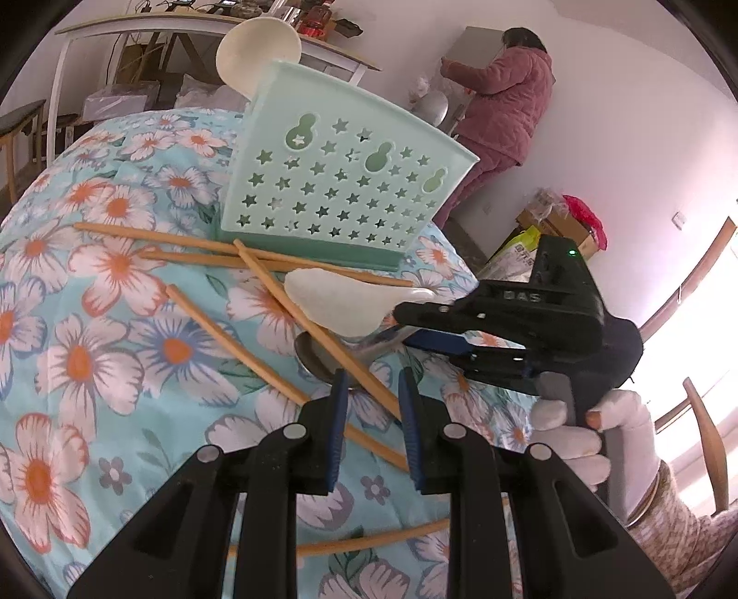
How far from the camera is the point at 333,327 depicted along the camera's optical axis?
186mm

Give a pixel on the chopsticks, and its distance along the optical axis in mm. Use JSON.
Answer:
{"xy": [318, 330], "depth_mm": 164}

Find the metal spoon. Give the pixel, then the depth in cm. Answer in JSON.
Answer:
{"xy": [323, 357], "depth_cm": 16.4}

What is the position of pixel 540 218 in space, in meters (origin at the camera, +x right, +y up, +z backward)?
(0.994, 0.537, -1.365)

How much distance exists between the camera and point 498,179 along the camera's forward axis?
1.96 meters

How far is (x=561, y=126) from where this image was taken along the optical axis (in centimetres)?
141.3

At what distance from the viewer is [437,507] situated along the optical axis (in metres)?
0.14

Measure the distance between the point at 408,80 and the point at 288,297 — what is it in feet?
7.73

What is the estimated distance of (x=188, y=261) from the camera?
153 millimetres

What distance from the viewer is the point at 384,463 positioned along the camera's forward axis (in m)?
0.14

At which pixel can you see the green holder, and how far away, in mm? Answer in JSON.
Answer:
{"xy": [342, 184], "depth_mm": 184}

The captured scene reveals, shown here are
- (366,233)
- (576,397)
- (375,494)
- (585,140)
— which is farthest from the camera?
(585,140)

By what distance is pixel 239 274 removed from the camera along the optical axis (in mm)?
171

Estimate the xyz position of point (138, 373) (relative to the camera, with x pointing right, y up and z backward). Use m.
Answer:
(-0.110, -0.030, -0.100)

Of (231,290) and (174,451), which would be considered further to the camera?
(231,290)

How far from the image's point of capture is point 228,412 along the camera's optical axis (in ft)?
0.38

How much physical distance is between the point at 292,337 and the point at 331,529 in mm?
109

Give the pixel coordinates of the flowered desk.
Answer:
[92,323]

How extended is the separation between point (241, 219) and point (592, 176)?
212.4cm

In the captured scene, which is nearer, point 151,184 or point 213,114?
point 151,184

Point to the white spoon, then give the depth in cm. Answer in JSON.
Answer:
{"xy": [342, 302], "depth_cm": 19.4}

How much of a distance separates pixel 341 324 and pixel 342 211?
0.284ft
